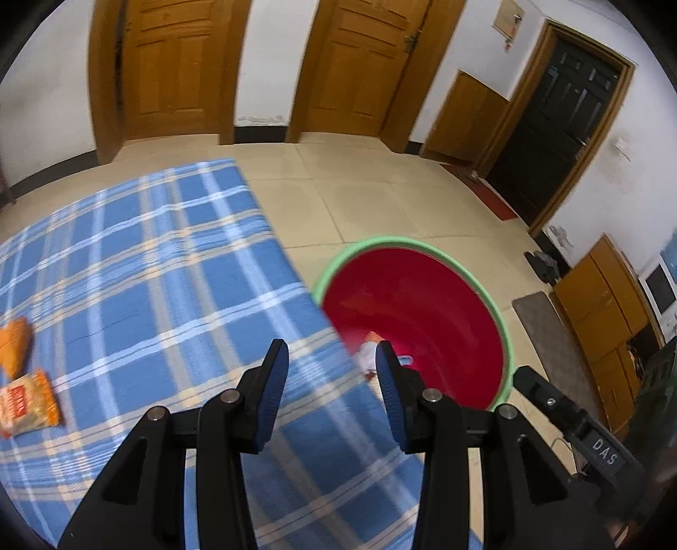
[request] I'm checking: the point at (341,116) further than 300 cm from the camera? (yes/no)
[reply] No.
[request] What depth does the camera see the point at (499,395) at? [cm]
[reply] It's 21.3 cm away.
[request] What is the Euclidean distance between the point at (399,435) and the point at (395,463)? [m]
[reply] roughly 0.109 m
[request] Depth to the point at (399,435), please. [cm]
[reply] Estimated at 7.0 cm.
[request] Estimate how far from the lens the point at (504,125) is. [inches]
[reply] The depth is 68.7 in.
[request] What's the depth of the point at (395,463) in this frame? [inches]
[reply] I'd say 5.7 in.
